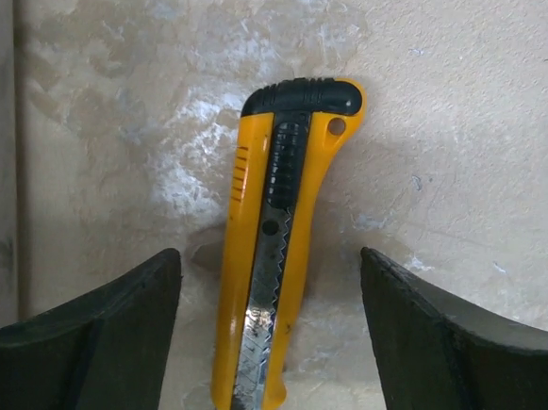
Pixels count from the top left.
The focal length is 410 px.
1. How far past the fingertips, in the pointing direction, is the yellow utility knife?
A) 23 mm
B) 56 mm
C) 87 mm
D) 36 mm
A)
2. Relative to the gripper, is the yellow utility knife on the left?
A) No
B) Yes
A)
